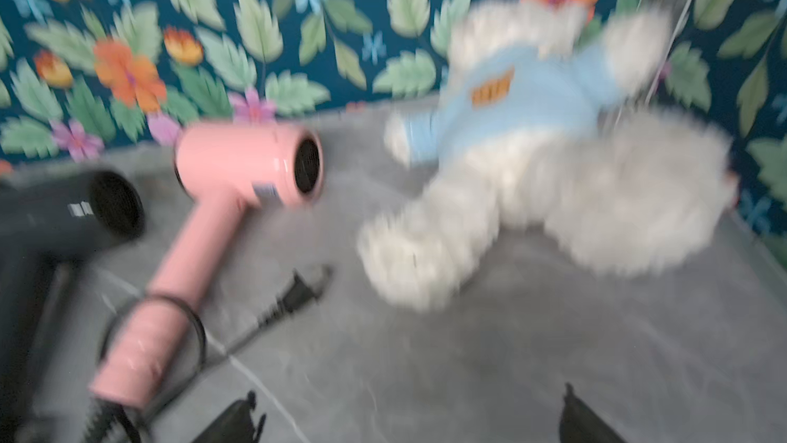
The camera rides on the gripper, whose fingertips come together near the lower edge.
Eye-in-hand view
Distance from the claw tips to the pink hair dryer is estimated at 252 mm.
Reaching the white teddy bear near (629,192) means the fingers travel 108 mm right, 24 mm up and 91 mm forward.
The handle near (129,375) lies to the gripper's left.
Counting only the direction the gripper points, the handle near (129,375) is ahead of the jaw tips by 97 mm.
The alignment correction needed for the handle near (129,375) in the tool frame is 174 mm left and 100 mm down.
